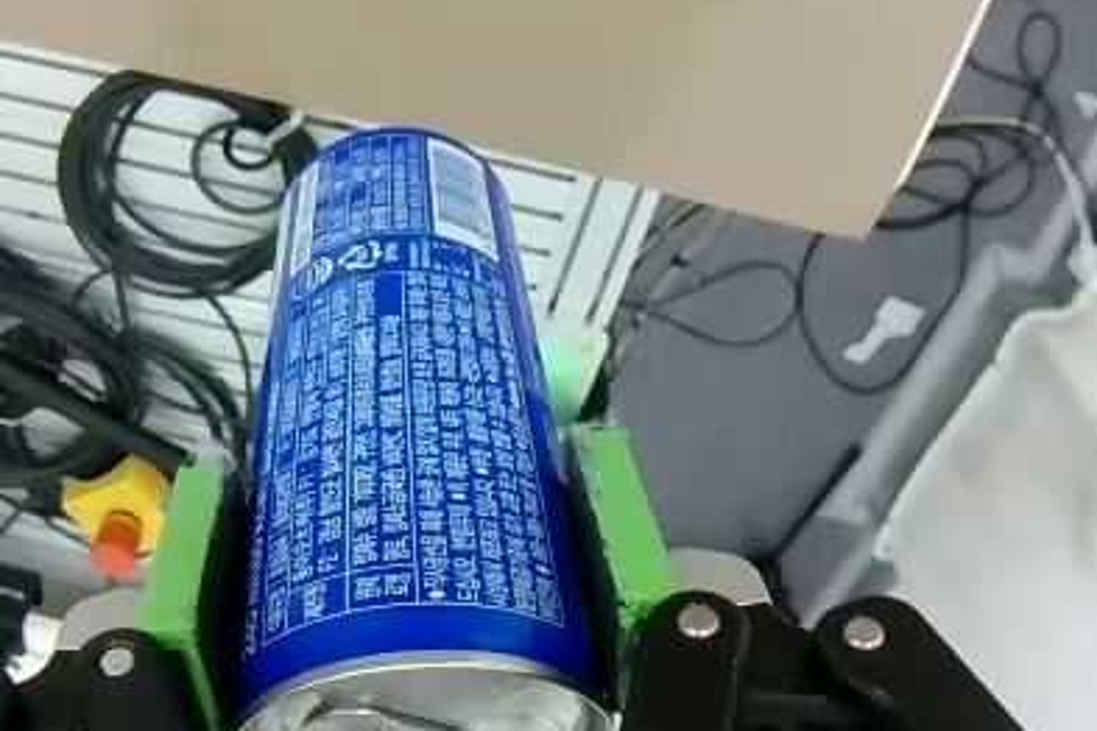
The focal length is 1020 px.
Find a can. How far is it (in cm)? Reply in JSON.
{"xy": [414, 679], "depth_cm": 10.3}
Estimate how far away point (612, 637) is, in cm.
11.0
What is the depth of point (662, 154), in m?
0.508
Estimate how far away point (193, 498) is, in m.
0.128
